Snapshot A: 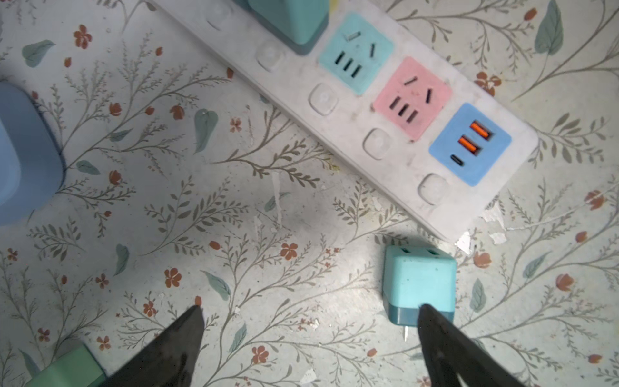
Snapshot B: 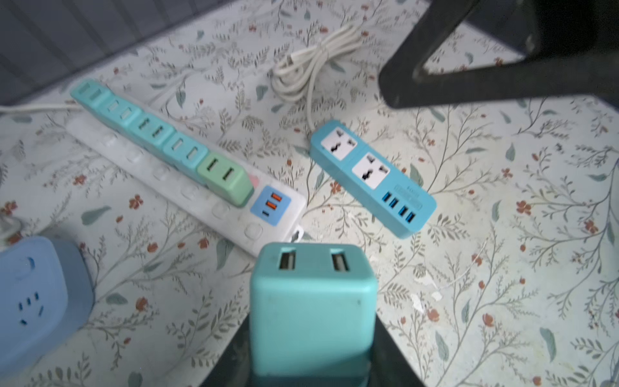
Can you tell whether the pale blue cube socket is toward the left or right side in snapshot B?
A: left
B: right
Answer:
A
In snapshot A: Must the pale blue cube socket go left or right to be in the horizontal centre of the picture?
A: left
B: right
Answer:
A
